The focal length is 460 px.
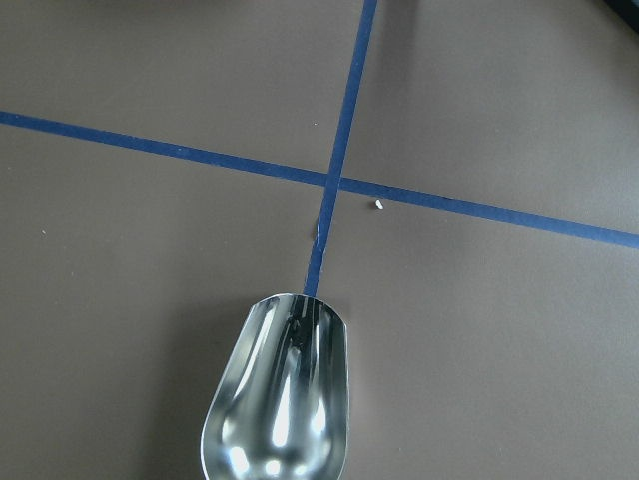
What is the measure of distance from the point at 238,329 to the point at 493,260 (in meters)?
0.201

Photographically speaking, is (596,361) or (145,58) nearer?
(596,361)

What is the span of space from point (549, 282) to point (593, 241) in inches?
1.78

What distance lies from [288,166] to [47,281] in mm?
209

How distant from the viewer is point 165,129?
0.365 meters

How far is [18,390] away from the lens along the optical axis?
357 mm

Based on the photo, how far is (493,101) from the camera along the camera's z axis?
1.166ft

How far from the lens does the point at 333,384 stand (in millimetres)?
332

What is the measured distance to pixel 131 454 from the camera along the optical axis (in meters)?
0.350

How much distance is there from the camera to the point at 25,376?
357mm

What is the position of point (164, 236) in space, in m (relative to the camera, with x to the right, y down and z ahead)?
(-0.122, -0.002, 0.359)

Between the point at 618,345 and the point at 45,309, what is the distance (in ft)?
1.432

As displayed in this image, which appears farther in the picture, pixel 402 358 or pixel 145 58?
pixel 145 58

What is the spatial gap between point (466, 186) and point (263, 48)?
0.193 m

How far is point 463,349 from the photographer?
34.5 cm

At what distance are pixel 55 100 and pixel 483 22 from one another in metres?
0.345

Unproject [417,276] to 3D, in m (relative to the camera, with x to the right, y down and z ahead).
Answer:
(0.074, 0.029, 0.350)

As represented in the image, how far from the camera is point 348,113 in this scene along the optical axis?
0.359 meters

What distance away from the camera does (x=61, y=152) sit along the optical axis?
0.367 metres

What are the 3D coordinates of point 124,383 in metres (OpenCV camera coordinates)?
(-0.151, 0.111, 0.354)
